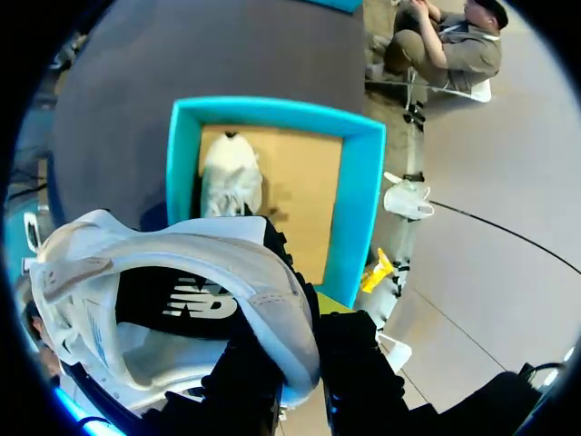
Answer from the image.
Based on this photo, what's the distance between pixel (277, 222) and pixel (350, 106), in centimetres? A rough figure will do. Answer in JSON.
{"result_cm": 30}

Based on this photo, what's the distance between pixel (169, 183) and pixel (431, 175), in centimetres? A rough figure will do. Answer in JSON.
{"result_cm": 159}

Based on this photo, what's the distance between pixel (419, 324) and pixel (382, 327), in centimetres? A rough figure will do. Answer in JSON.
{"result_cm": 72}

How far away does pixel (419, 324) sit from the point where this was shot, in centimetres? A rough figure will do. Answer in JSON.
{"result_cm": 136}

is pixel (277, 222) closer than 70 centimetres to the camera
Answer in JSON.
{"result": true}

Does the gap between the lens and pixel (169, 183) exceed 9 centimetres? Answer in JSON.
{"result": true}

